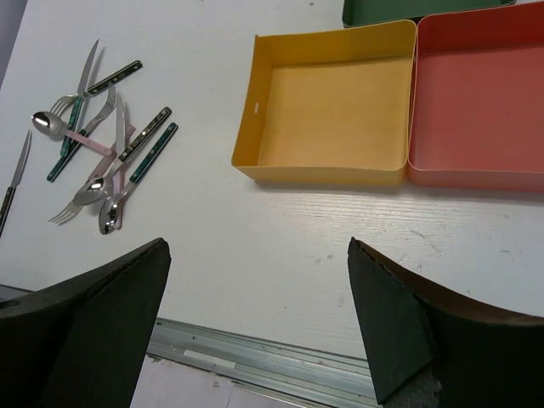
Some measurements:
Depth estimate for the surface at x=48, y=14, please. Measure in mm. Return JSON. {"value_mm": 735}
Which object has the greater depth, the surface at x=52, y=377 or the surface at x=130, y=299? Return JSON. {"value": "surface at x=130, y=299"}
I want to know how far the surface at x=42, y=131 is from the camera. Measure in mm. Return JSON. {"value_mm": 602}
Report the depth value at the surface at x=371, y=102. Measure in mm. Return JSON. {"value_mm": 423}
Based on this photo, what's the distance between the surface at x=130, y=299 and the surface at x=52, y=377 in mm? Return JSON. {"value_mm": 38}
